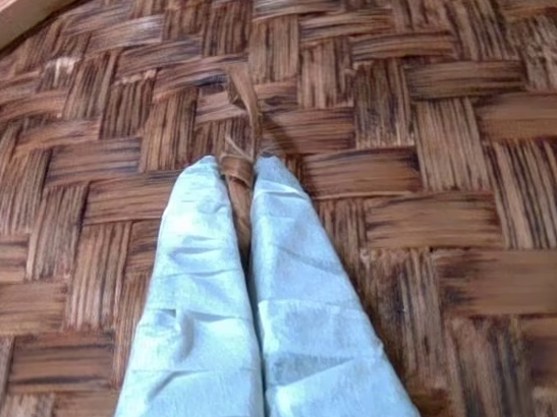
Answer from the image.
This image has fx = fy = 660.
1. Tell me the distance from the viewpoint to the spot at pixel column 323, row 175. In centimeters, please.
15.5 cm
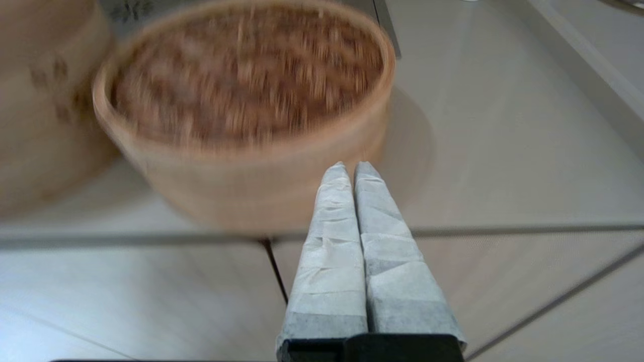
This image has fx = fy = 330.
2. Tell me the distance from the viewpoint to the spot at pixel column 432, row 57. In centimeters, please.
48.8 cm
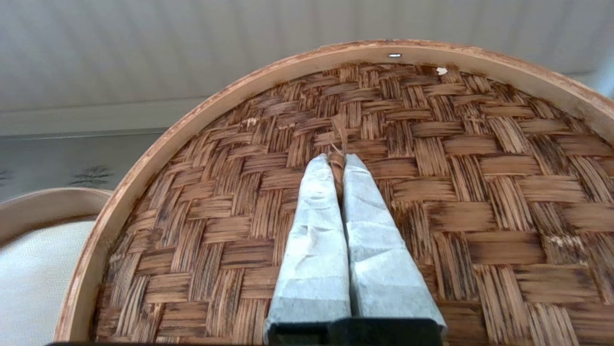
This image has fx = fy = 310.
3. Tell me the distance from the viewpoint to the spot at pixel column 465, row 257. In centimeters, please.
13.0 cm
